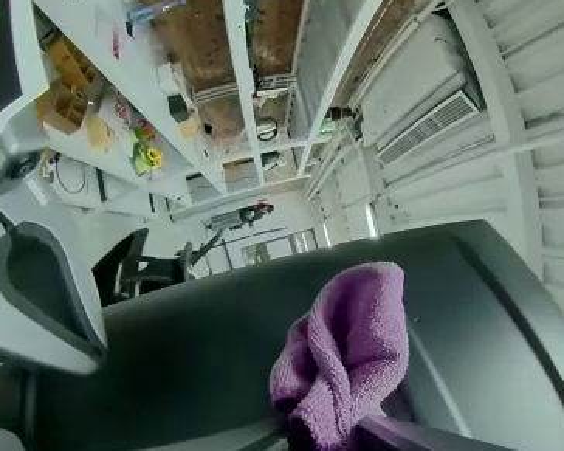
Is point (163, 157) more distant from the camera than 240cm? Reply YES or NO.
NO
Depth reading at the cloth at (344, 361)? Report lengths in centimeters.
9.2cm
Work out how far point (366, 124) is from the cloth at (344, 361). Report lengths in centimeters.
263.8cm
